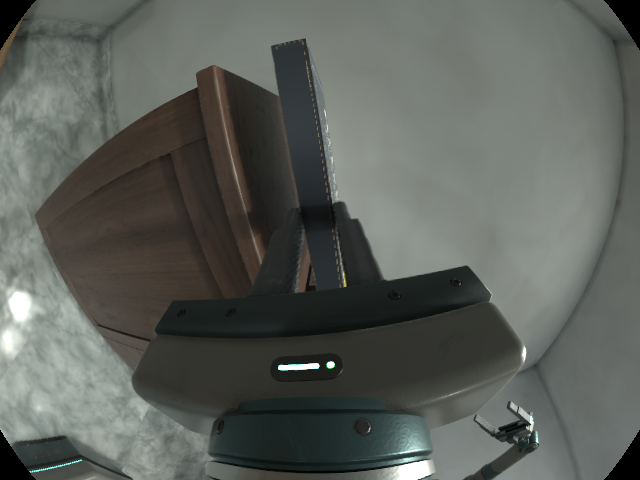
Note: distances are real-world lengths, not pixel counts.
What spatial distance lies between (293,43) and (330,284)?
235 mm

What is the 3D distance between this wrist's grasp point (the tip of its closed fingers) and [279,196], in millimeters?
135

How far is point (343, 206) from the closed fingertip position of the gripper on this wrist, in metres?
0.031

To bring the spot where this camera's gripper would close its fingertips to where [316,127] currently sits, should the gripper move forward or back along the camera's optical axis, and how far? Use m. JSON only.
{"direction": "back", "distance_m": 0.041}

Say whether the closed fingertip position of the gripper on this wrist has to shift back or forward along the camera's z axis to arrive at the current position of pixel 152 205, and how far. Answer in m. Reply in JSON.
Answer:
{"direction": "forward", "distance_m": 0.021}

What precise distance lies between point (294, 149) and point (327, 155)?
0.125 feet

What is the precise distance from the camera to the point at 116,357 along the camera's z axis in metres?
0.537

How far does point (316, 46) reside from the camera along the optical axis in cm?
45.6

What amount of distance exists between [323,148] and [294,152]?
2.4 centimetres

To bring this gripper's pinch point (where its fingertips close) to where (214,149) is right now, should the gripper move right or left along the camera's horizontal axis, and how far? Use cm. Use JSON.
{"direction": "left", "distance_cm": 9.4}

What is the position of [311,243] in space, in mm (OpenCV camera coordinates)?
(-8, 3, 216)

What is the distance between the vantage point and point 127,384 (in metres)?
0.538

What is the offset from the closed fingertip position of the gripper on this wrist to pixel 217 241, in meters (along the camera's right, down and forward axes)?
(-0.115, 0.023, 0.030)

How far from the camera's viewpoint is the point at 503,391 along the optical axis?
3.911 ft

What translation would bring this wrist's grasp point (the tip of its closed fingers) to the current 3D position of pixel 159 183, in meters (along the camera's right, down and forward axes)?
(-0.190, -0.046, 0.007)

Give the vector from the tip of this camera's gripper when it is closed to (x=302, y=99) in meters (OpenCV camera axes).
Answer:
(-0.013, -0.091, -0.052)

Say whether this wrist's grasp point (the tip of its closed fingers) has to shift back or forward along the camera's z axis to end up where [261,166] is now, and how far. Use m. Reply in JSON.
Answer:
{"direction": "forward", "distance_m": 0.048}

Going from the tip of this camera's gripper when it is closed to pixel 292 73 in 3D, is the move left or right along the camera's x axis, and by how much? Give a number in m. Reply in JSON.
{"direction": "left", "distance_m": 0.021}

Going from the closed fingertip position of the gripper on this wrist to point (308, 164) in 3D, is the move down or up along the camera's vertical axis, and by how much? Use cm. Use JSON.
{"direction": "up", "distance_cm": 4.2}

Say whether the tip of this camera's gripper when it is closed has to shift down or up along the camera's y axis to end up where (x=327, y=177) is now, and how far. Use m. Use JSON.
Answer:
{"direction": "up", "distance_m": 0.031}
